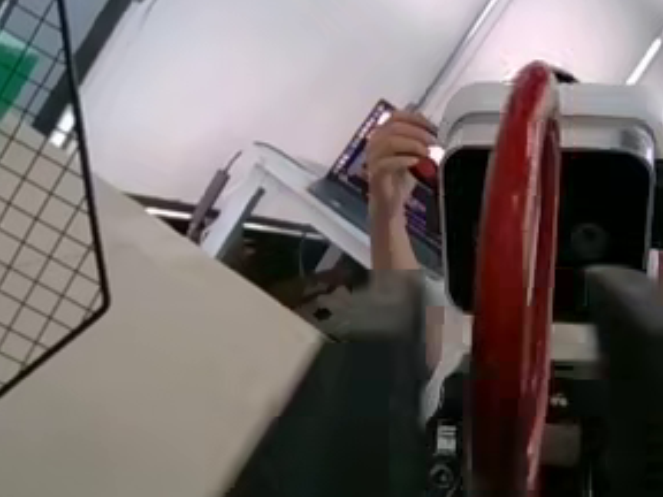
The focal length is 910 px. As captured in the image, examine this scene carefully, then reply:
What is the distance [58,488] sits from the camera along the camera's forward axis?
1.263 feet

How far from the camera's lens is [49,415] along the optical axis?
431 mm

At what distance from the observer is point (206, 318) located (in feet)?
2.127

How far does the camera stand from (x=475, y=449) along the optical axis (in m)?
0.082

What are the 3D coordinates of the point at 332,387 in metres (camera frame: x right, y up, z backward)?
(0.000, -0.011, -0.074)

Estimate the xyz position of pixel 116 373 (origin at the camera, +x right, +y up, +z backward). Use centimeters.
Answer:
(-11.4, -6.7, -50.0)

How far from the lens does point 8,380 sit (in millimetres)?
439

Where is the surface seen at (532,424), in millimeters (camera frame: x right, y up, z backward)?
(19, -17, -86)

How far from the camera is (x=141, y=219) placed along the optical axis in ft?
2.552

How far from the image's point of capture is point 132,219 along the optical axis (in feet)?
2.506

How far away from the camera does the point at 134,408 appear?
1.567 ft

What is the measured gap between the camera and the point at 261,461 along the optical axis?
0.070 metres
